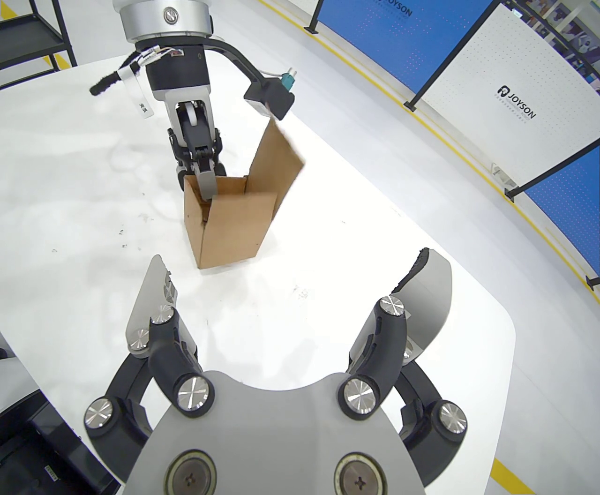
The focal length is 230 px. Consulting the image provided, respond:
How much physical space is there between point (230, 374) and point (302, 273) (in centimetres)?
16.3

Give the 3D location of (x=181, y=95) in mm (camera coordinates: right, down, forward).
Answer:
(-96, -130, 200)

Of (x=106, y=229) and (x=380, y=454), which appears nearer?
(x=380, y=454)

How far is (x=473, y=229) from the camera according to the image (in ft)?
5.62

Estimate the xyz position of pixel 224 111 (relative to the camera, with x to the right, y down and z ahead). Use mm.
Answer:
(-128, -259, 451)

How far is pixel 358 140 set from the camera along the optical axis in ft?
5.53

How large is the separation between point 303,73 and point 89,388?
2268 mm

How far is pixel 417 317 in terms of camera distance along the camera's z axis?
86 mm

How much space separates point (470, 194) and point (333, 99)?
1481 millimetres

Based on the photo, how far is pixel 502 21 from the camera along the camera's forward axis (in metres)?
1.50

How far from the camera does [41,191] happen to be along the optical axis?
0.28 meters

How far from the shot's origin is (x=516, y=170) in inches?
83.71

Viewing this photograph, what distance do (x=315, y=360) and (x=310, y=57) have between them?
253.2cm

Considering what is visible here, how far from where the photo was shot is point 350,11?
202.8 centimetres

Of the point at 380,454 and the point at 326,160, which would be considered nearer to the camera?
the point at 380,454

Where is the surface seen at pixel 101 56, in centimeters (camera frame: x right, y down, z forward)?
(-110.3, -109.0, 124.6)

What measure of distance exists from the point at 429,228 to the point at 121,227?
5.679 ft

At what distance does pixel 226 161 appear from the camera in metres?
0.40

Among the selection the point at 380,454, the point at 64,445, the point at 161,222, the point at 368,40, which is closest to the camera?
the point at 380,454

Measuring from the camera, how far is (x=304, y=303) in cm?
32.9

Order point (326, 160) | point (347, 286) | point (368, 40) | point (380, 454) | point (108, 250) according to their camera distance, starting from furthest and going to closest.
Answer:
point (368, 40) > point (326, 160) > point (347, 286) > point (108, 250) > point (380, 454)

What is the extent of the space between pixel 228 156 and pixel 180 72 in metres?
0.21
